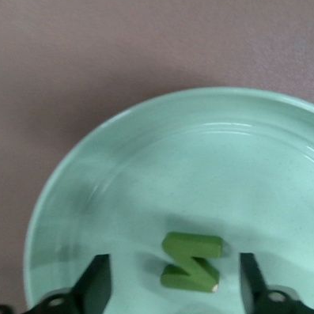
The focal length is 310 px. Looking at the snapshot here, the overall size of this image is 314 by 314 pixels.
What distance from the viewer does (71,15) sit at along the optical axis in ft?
0.526

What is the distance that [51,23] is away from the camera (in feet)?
0.536

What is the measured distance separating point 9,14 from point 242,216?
160 mm

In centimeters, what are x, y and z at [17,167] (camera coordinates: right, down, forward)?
(-7.8, 0.6, 18.3)

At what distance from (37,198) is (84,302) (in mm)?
80

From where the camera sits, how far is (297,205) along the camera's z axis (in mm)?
149

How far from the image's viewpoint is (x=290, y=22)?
0.453 ft

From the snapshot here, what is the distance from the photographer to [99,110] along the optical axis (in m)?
0.166

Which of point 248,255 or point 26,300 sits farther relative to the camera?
point 26,300

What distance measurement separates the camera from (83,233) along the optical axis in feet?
0.572

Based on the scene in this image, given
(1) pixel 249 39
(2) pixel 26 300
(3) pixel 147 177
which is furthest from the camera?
(2) pixel 26 300

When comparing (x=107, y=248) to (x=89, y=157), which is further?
(x=107, y=248)

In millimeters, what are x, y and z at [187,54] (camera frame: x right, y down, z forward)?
(16, -51, 151)

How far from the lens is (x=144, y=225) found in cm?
17.0

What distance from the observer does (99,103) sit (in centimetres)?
16.6

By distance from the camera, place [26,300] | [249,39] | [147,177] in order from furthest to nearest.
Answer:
1. [26,300]
2. [147,177]
3. [249,39]

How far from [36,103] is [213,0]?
106 mm

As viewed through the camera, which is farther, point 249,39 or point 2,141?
point 2,141

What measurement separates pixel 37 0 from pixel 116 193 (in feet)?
0.352

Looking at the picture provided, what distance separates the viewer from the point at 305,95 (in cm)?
14.3

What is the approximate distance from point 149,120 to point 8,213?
106 mm

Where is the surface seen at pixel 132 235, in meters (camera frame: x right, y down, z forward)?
(-0.013, 0.043, 0.172)

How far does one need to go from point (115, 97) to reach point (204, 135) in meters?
0.051
